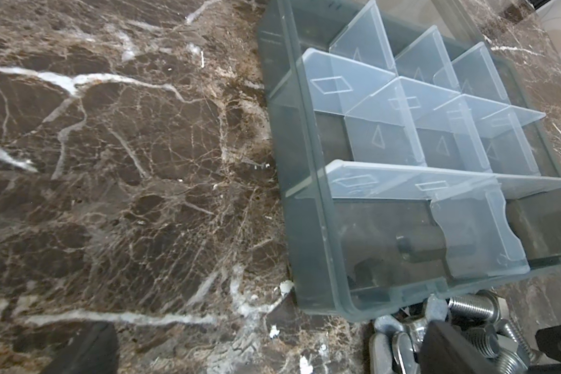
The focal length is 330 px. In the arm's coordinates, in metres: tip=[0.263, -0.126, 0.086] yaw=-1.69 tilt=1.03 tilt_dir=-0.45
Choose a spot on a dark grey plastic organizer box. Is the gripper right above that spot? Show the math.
Dark grey plastic organizer box: at (430, 202)
Going straight down, the gripper lands at: (181, 343)
Offset right in the picture ≈ 0.195 m
Offset up in the picture ≈ 0.093 m
Picture right, in the arm's axes = (cos(yaw), sin(yaw)) = (cos(-1.69), sin(-1.69)) = (-0.119, -0.993)
Picture up, in the arm's axes = (-sin(yaw), cos(yaw)) = (0.993, -0.119)
Move = offset right × picture right + offset up × picture up = 0.195 × (-0.119, -0.993) + 0.093 × (0.993, -0.119) = (0.069, -0.205) m
Target = tip + move = (0.263, -0.126) + (0.069, -0.205) = (0.332, -0.331) m
Distance to move = √(0.069² + (-0.205)²) = 0.216 m
Lined up (within 0.02 m)? 0.216 ≥ 0.02, so no
